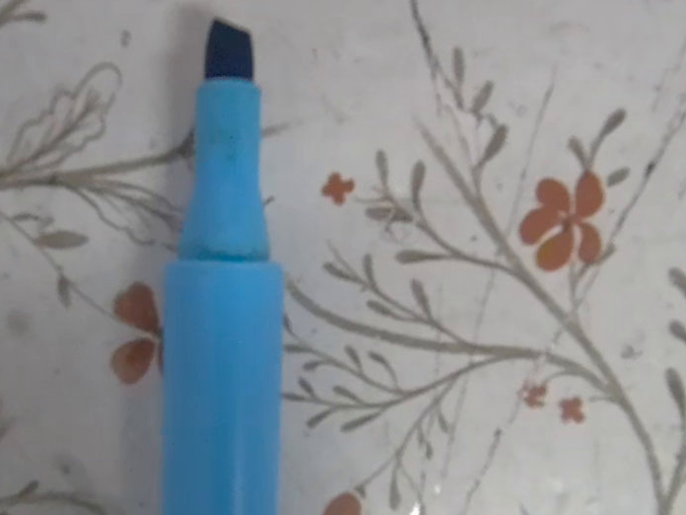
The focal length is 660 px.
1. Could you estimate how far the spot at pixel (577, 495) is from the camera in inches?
4.0 inches
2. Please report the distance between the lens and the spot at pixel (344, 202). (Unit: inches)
3.7 inches
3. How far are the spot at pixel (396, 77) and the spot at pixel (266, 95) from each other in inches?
0.7 inches
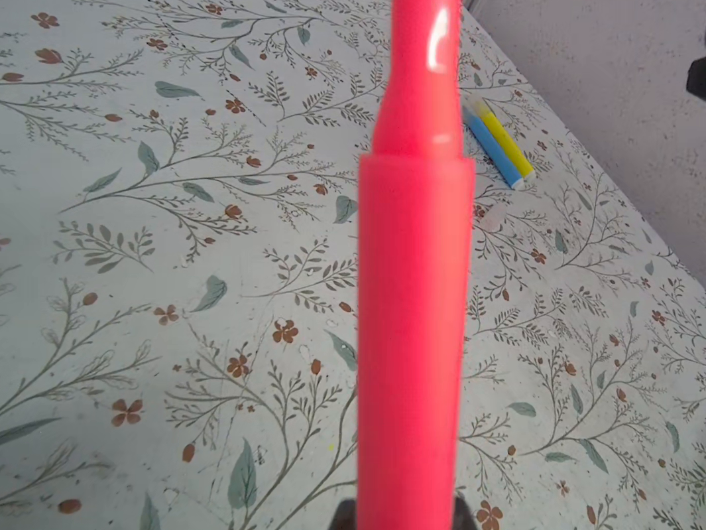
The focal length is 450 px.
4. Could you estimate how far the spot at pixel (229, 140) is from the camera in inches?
14.5 inches
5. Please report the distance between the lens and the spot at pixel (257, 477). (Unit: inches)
9.5 inches
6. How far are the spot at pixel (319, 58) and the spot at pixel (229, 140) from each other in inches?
6.8 inches
